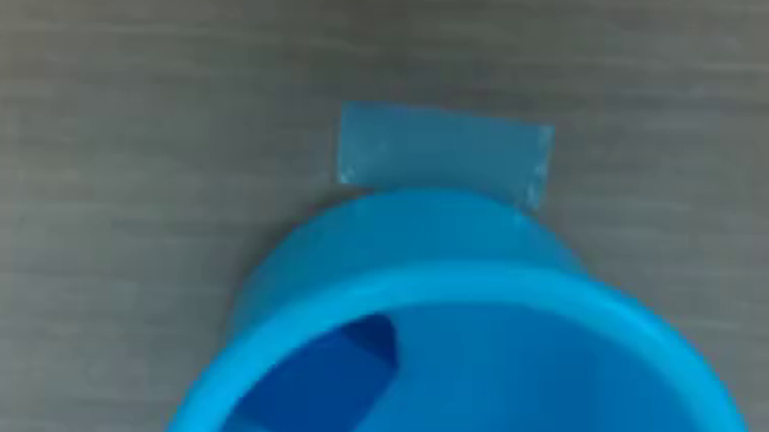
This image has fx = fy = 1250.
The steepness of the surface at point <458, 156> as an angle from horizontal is 2 degrees.
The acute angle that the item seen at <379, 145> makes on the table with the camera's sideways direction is 8 degrees.
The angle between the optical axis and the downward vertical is 18 degrees.
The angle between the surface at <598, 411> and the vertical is 15 degrees.
